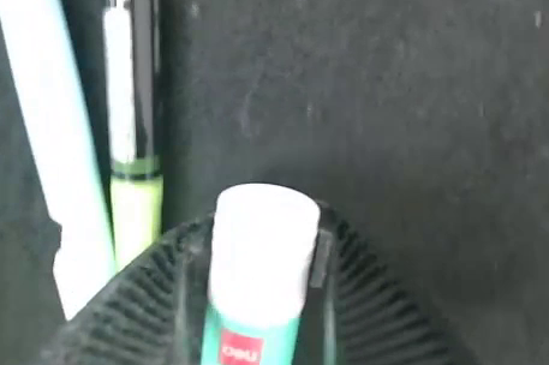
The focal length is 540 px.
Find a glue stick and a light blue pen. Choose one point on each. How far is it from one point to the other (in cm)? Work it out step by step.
Glue stick: pixel (258, 279), depth ≈ 11.2 cm
Light blue pen: pixel (36, 81), depth ≈ 11.2 cm
Offset across the image ≈ 6.1 cm
Depth offset = 11.2 - 11.2 = 0.0 cm
Total distance = √(offset across the image² + depth offset²) = √(6.1² + 0.0²) = 6.1 cm
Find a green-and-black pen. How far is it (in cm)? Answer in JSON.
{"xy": [132, 57], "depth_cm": 11.1}
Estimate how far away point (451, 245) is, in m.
0.13
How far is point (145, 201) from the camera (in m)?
0.12
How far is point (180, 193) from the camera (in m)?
0.13
